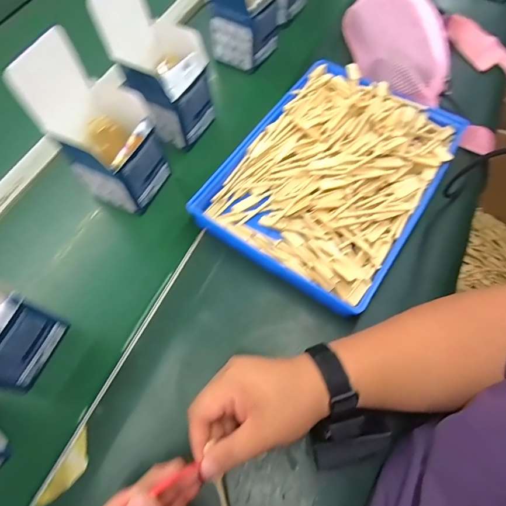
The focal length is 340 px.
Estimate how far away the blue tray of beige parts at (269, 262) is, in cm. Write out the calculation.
Edge pixels: (443, 110), (325, 307)
Physical span ≈ 29.6 cm
Apparent span = √((443 - 325)² + (307 - 110)²) = 230 px
Distance from the camera = focal length · physical span / apparent span = 340 · 29.6 / 230 = 43.8 cm
